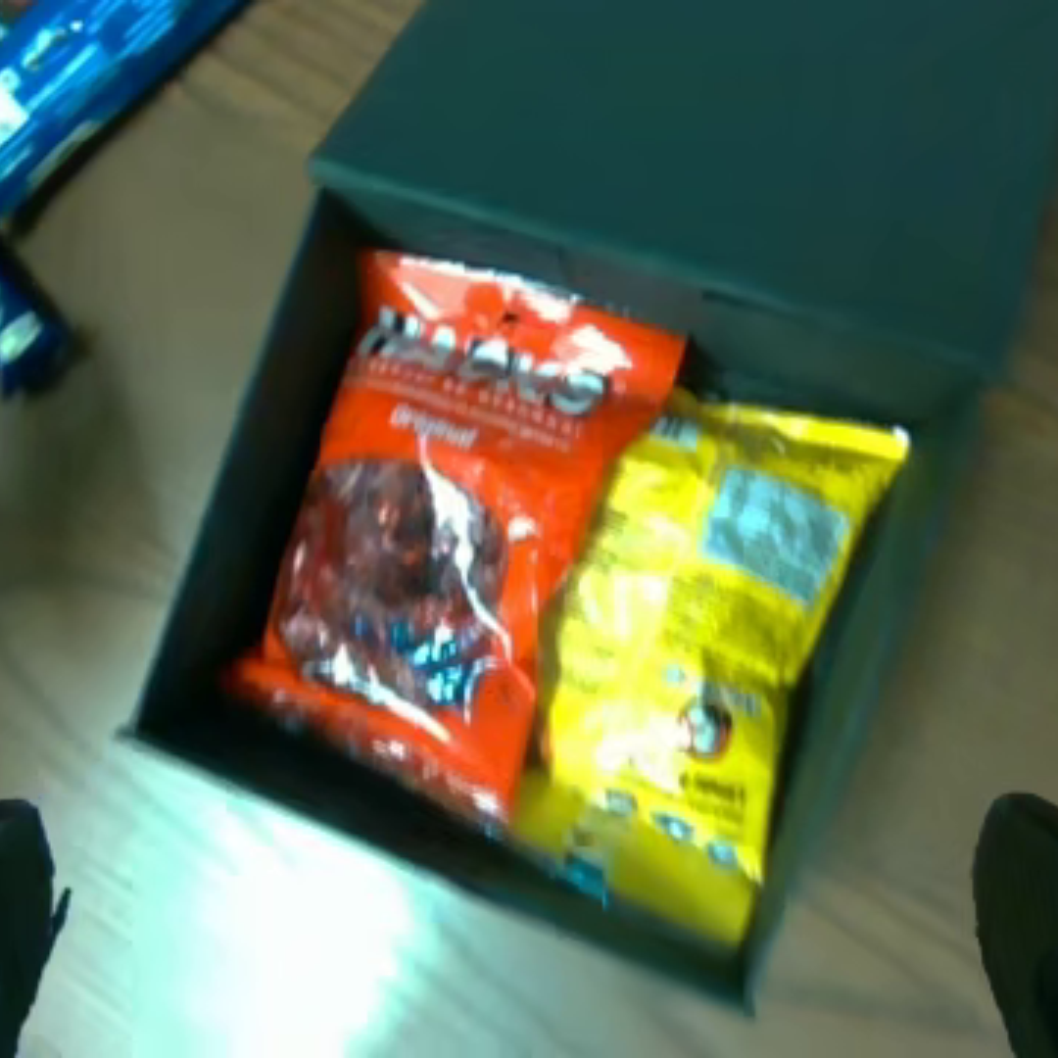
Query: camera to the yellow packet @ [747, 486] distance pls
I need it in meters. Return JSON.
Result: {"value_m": 0.292}
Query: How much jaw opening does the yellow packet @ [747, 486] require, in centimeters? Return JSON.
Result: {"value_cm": 7.6}
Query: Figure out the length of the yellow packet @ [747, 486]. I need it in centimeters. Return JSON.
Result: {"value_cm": 13.5}
